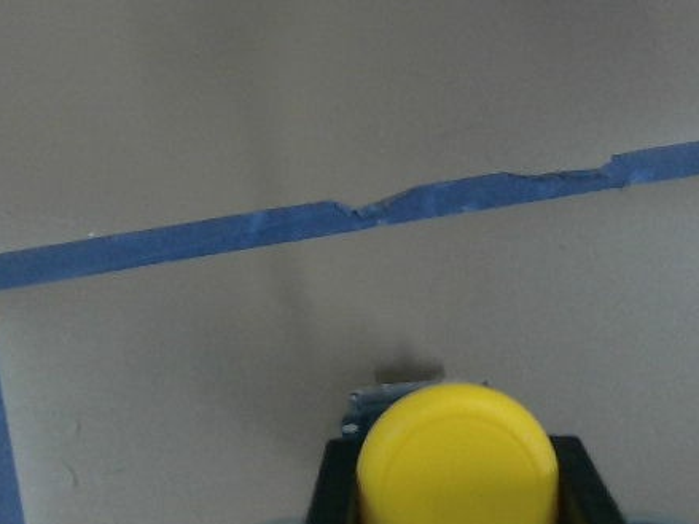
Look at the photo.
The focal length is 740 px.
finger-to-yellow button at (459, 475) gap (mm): 22
